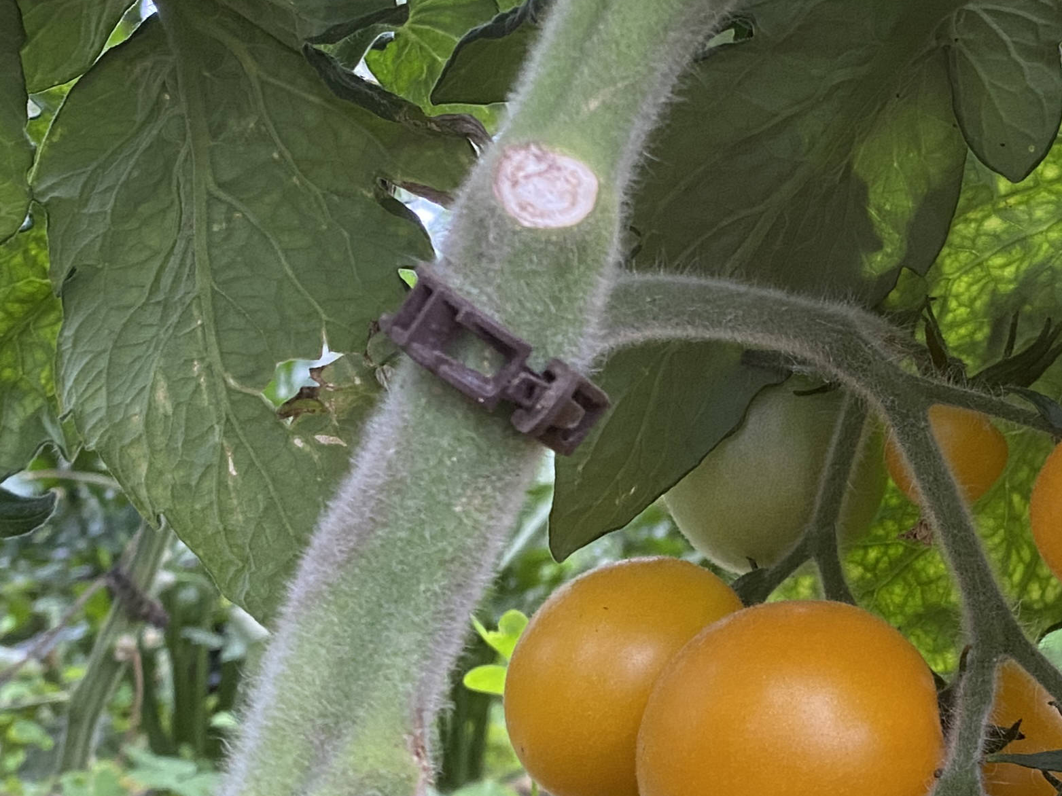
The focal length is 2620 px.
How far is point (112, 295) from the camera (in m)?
0.38
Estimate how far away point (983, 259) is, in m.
0.42
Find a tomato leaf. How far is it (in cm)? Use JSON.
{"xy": [231, 260], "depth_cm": 37.5}
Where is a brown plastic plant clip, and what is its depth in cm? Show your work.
Position in the image: (511, 376)
Edges: (400, 305), (588, 429)
Apparent size = sqrt((588 - 400)^2 + (429 - 305)^2) = 225 px
Physical size ≈ 2.3 cm
Depth = focal length * physical size / apparent size = 2620 * 2.3 / 225 = 26.8 cm
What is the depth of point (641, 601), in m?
0.35
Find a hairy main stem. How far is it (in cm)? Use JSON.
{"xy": [449, 454], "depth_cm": 26.3}
